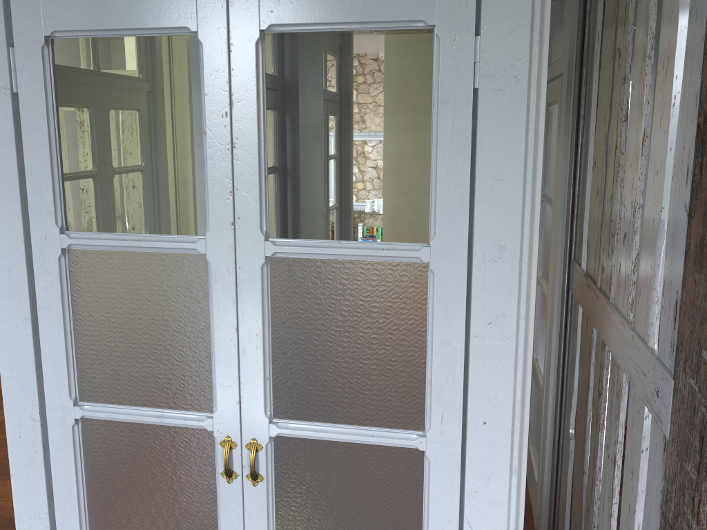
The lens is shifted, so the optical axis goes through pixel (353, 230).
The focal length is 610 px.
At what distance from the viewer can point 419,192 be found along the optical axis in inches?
50.7

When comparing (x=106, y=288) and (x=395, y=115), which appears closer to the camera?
(x=395, y=115)

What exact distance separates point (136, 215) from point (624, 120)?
125 centimetres

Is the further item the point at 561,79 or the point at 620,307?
the point at 561,79

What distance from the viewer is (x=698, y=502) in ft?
3.32

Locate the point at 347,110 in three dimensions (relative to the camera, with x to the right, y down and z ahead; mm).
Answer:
(-12, -254, 1287)

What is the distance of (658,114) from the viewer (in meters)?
1.31

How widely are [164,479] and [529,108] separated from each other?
1224 mm

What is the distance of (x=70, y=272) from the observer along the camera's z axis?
1.47 m

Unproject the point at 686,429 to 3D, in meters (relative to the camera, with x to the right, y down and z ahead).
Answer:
(0.58, 0.35, 1.07)

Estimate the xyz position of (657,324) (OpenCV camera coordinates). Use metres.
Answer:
(0.65, 0.20, 1.31)

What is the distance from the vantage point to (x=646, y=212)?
137 centimetres

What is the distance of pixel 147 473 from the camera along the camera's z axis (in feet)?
4.99

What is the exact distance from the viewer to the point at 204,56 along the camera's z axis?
1306 mm

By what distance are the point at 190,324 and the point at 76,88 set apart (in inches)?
23.5

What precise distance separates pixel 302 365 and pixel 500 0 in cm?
88

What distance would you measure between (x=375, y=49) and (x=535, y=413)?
2.45 m

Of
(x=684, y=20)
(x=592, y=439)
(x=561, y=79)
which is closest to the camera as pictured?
(x=684, y=20)

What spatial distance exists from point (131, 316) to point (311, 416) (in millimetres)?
490

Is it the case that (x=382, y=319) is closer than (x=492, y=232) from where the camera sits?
No

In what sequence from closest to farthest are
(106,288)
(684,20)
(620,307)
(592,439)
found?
(684,20)
(106,288)
(620,307)
(592,439)

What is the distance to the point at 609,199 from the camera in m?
1.71

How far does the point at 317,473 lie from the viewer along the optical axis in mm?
1439
